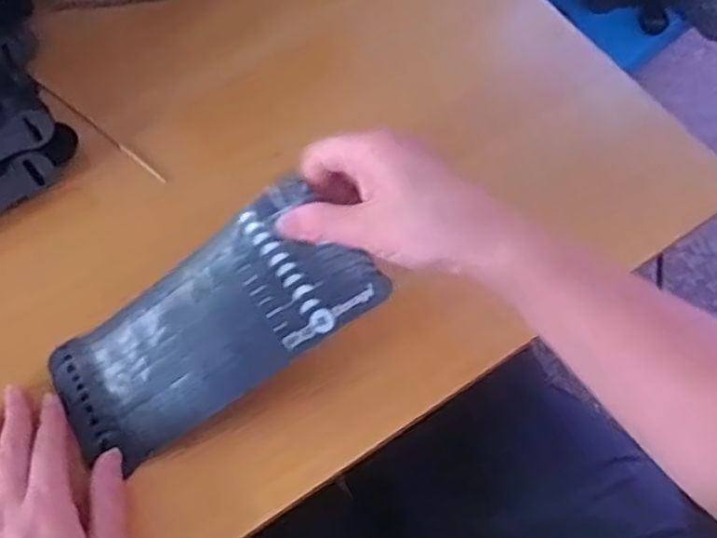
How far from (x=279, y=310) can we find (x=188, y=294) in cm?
6.2

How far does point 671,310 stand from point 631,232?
0.990ft

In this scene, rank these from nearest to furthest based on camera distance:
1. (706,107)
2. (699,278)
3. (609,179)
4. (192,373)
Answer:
1. (192,373)
2. (609,179)
3. (699,278)
4. (706,107)

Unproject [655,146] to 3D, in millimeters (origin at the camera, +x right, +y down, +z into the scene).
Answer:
(234, -96, 581)

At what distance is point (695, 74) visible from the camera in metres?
1.257

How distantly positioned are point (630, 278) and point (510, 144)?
1.122ft

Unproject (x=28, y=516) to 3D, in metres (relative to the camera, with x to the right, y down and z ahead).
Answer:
(-0.167, 0.125, 0.365)

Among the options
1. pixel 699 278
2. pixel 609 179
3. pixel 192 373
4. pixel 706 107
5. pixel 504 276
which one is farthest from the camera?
pixel 706 107

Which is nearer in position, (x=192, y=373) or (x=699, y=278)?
(x=192, y=373)

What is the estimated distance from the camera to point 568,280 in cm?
35.0

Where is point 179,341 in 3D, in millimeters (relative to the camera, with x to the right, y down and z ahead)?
(-102, 41, 417)

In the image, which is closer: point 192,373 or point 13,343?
point 192,373

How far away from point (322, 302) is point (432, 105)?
355 mm

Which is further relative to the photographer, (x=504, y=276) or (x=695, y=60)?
(x=695, y=60)

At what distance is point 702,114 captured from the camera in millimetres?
1262

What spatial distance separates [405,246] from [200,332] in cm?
13.3

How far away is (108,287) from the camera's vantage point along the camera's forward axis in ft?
1.922

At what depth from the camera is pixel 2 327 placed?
21.07 inches

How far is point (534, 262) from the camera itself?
0.350 m

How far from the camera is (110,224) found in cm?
58.3

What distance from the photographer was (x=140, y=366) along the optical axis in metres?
0.418

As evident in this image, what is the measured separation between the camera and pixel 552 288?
0.354 meters

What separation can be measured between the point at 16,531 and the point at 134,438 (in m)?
0.074
